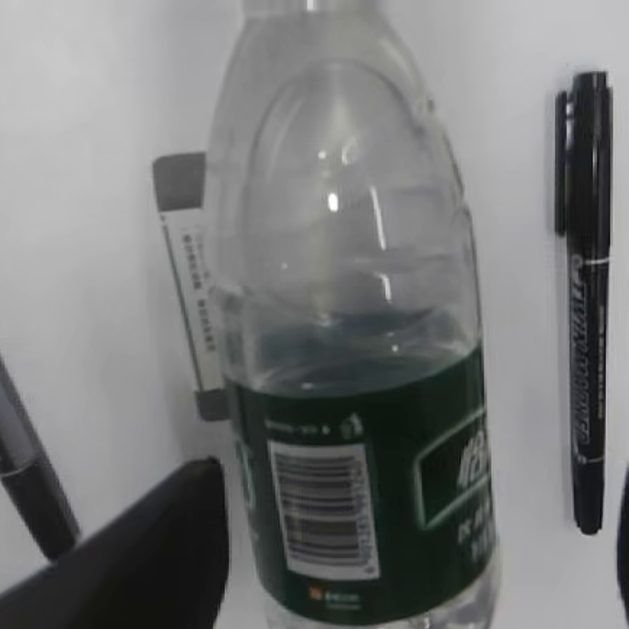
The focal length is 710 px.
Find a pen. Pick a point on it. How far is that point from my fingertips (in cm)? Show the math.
Where the fingertips would meet: at (422, 532), depth ~ 12.0 cm
Pen: at (584, 109), depth ~ 18.8 cm
Forward = object depth - fingertip depth = 18.8 - 12.0 = 6.8 cm
Right of the fingertips ~ 4.4 cm
Down from the fingertips ~ -9.1 cm
Distance = sqrt(forward**2 + right**2 + down**2) = sqrt(6.8**2 + 4.4**2 + (-9.1)**2) = 12.2 cm
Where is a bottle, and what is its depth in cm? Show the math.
Location: (342, 261)
Opposite edges: (222, 357), (480, 335)
Size in the image = sqrt((480 - 222)**2 + (357 - 335)**2) = 259 px
Real size ~ 5.7 cm
Distance = focal length * real size / size in the image = 710 * 5.7 / 259 = 15.6 cm
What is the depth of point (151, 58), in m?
0.16
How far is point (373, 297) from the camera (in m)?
0.15
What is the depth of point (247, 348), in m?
0.15
